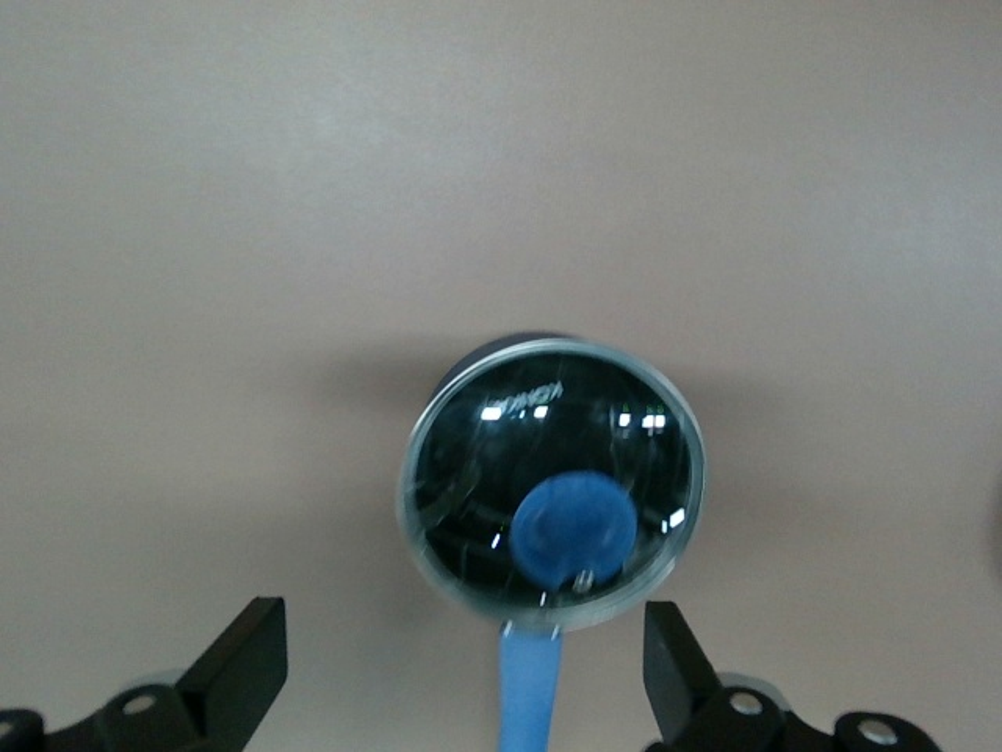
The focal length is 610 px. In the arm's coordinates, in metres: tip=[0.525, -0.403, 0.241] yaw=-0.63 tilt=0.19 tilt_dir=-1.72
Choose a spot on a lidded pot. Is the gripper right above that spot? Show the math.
Lidded pot: pixel (468, 470)
Where the gripper would land: (457, 419)
Offset right in the picture ≈ 0.005 m
Offset up in the picture ≈ -0.029 m
Picture right, in the arm's axes = (cos(yaw), sin(yaw)) = (cos(-0.63), sin(-0.63)) = (0.808, -0.589)
Picture up, in the arm's axes = (-sin(yaw), cos(yaw)) = (0.589, 0.808)
Move = offset right × picture right + offset up × picture up = 0.005 × (0.808, -0.589) + (-0.029) × (0.589, 0.808) = (-0.013, -0.026) m
Target = tip + move = (0.525, -0.403) + (-0.013, -0.026) = (0.512, -0.429) m
Distance to move = √((-0.013)² + (-0.026)²) = 0.029 m
Lined up (within 0.02 m)? 0.029 ≥ 0.02, so no
